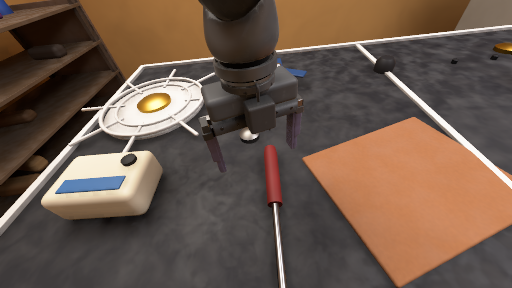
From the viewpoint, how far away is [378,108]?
0.513 m

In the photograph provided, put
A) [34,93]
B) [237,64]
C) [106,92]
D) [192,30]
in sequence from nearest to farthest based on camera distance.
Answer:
[237,64]
[34,93]
[106,92]
[192,30]

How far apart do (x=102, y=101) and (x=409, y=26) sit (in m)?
3.233

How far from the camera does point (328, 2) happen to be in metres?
1.995

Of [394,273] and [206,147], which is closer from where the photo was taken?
[394,273]

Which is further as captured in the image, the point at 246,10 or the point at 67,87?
the point at 67,87

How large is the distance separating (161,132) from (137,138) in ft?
0.201

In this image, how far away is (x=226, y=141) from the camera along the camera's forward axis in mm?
481

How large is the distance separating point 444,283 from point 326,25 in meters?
2.437

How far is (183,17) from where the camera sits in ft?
6.758

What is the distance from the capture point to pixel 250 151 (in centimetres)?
45.0

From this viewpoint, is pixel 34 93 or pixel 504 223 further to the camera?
pixel 34 93

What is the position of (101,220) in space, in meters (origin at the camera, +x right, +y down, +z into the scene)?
(-0.283, 0.140, 0.364)

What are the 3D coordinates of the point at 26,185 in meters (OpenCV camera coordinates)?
(-1.264, 0.229, 1.095)

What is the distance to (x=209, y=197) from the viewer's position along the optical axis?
37.6cm

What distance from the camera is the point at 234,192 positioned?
1.241ft

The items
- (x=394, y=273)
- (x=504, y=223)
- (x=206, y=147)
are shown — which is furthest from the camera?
(x=206, y=147)

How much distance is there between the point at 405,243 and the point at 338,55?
2.249 ft

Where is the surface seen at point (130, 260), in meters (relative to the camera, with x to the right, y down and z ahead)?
(-0.196, 0.182, 0.310)

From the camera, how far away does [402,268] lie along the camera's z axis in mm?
262

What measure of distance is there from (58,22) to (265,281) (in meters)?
2.181

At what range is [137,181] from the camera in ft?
1.115

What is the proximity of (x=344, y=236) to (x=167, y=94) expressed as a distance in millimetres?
603
